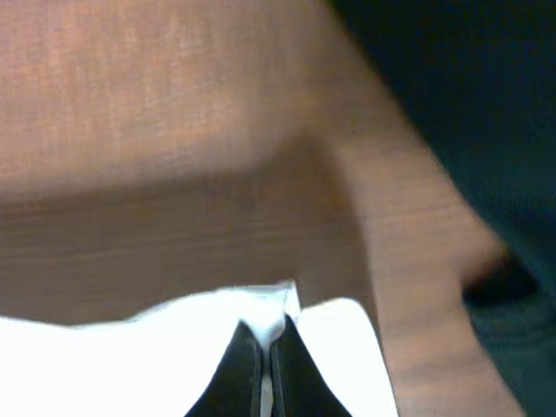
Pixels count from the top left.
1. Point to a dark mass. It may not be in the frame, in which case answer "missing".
column 521, row 127
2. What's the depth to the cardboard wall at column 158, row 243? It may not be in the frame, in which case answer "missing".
missing
